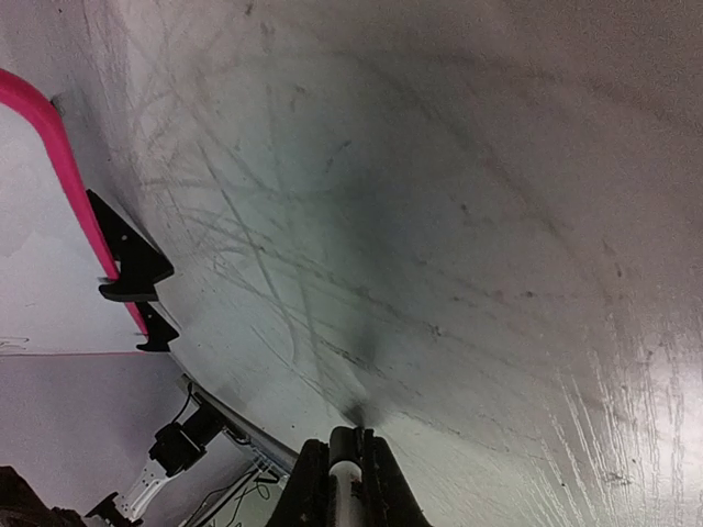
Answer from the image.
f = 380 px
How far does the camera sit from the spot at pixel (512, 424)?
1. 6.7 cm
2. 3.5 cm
1
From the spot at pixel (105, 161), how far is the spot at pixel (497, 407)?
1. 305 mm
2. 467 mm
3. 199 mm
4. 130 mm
3
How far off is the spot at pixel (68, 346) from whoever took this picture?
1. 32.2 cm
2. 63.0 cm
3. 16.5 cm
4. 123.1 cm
1
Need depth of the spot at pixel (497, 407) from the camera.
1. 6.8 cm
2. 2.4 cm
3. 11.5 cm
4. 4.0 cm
1
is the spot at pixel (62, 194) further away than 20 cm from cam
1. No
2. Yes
1
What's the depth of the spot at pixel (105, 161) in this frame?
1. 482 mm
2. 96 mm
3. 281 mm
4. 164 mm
4
